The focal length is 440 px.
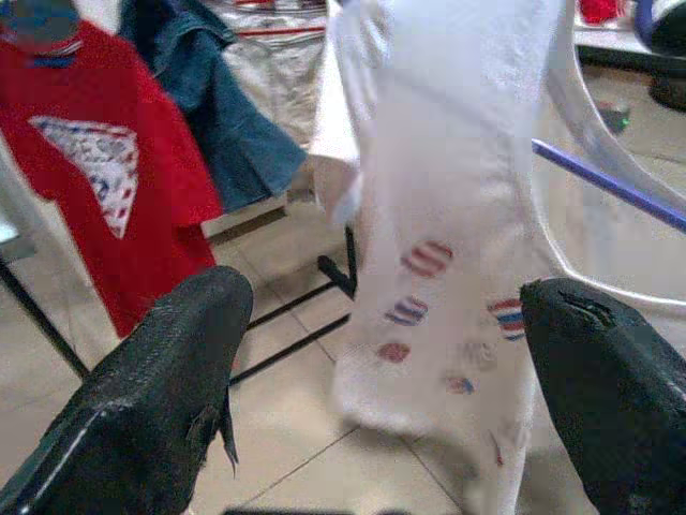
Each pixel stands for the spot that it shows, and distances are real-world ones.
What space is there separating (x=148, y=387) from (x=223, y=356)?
0.079ft

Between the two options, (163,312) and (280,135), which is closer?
(163,312)

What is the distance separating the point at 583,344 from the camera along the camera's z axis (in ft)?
0.250

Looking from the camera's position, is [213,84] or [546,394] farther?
[213,84]

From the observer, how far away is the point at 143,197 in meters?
0.676

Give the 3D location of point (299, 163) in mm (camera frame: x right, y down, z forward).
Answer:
(-75, -151, 694)

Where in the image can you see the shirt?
(449, 215)

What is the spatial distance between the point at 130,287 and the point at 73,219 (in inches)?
6.44

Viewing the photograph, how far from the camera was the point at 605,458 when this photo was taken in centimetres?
7.1

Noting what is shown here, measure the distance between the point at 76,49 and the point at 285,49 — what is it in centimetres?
32.7

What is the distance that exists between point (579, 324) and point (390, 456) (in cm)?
90.8

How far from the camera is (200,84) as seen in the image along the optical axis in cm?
59.9

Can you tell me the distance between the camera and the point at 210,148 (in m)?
0.663

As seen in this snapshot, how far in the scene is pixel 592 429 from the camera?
7.4 cm

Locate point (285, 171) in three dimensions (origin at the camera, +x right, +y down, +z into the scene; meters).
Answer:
(-0.095, -0.136, 0.682)

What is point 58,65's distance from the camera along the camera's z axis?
1.829 ft

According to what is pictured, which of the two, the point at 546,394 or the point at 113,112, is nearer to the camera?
the point at 546,394

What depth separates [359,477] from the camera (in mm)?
868
